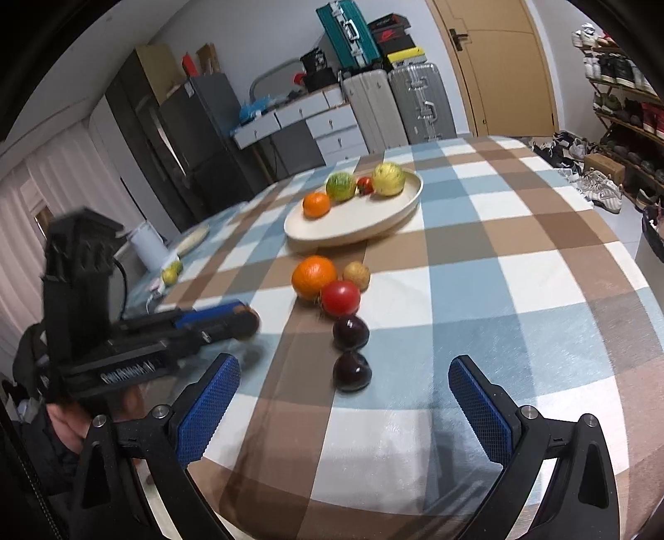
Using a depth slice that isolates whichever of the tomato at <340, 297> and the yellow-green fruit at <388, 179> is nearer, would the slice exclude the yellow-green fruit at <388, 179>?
Yes.
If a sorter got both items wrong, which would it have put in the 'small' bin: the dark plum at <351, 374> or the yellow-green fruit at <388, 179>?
The yellow-green fruit.
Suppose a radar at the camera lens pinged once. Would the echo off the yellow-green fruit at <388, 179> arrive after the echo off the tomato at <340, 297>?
Yes.
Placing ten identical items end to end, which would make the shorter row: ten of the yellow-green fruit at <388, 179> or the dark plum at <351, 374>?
The dark plum.
